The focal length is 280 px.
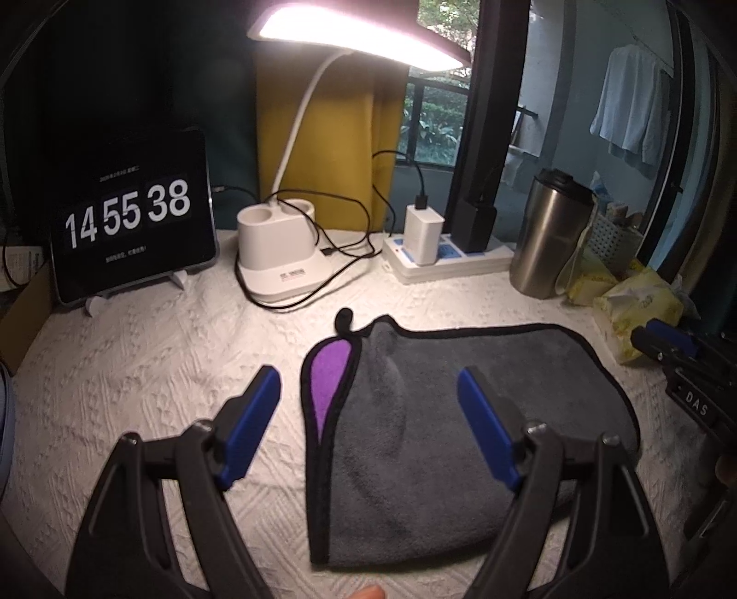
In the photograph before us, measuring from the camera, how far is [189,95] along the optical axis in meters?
0.226

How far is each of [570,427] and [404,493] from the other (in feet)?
0.516

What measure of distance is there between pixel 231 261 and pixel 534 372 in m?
0.365

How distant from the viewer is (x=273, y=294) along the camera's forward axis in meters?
0.280

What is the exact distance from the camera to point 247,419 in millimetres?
79

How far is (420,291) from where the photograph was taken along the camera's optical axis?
321 mm

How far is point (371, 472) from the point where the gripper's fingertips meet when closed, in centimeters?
7.8

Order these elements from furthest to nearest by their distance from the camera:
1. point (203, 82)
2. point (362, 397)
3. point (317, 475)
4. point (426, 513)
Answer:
1. point (203, 82)
2. point (362, 397)
3. point (317, 475)
4. point (426, 513)

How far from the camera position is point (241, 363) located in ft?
0.725

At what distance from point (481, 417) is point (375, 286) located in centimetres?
24.1

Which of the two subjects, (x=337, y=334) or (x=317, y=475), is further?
(x=337, y=334)

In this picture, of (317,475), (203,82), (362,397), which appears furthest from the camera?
(203,82)

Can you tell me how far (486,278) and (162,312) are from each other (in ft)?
1.320

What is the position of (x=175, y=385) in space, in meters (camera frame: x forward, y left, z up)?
(0.191, 0.161, -0.074)

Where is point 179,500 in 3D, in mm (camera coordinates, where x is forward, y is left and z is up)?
(122, 126, -137)

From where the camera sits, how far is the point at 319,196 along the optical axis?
0.325 metres

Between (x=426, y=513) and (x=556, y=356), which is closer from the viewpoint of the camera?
(x=426, y=513)

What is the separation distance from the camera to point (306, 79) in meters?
0.224

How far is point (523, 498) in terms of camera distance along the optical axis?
0.046 meters

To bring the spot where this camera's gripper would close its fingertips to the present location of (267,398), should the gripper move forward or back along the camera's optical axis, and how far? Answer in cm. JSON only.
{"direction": "back", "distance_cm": 3.3}

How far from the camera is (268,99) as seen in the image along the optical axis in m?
0.242

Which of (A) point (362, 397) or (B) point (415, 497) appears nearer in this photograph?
(B) point (415, 497)

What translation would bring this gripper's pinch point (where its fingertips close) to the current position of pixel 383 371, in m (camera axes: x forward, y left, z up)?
(0.079, -0.013, -0.021)

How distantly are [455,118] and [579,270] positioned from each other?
6.757 feet

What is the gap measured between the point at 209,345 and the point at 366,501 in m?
0.187

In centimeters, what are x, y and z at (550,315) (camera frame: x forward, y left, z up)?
(31.1, -23.9, -2.3)

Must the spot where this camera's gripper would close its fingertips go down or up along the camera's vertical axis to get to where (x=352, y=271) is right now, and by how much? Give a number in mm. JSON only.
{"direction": "up", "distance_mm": 66}
